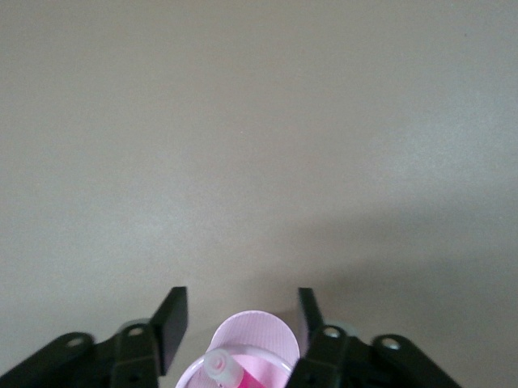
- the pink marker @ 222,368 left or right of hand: Left.
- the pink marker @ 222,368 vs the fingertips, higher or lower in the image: Lower.
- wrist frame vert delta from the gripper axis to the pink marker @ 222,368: 4 cm down.
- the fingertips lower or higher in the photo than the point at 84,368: Higher.
